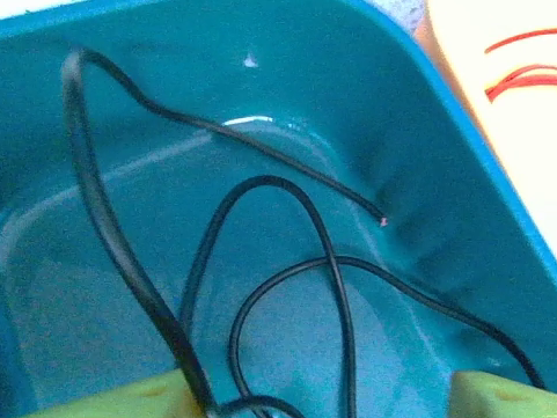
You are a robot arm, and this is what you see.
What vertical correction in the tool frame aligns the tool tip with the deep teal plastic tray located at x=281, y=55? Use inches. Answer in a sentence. For the arm to point straight at the deep teal plastic tray located at x=281, y=55, its up/down shift in the gripper's own frame is 2.2 inches up.
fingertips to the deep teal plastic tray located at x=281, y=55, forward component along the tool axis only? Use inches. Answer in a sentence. To be level with the deep teal plastic tray located at x=281, y=55, the gripper must still advance 3.9 inches.
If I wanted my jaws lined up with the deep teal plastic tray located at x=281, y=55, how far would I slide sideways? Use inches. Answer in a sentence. The lateral offset of the deep teal plastic tray located at x=281, y=55 from the gripper fingertips is 0.7 inches left.
